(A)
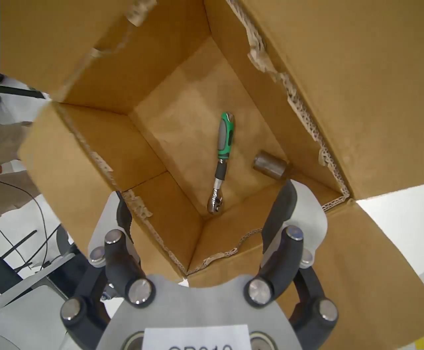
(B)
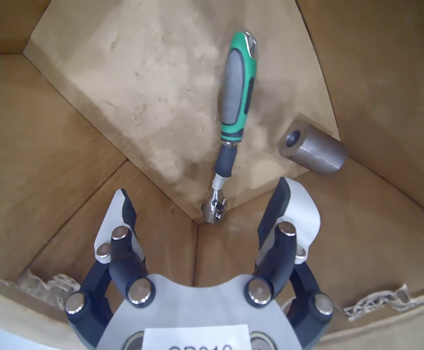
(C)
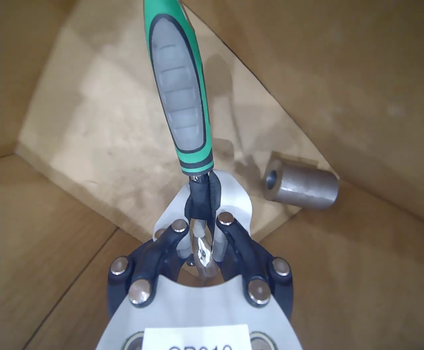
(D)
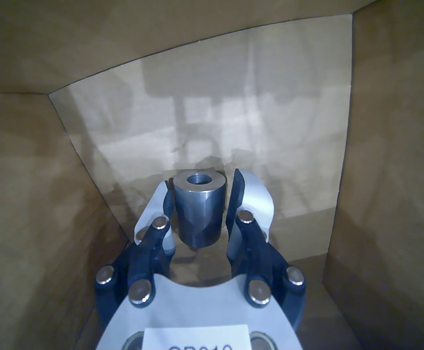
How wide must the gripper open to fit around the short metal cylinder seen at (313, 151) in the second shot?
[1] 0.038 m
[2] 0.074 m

[1]

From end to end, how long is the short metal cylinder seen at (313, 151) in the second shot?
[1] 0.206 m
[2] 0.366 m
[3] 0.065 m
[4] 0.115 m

[3]

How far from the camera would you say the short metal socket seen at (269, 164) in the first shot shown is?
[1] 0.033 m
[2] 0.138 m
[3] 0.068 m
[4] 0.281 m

[4]

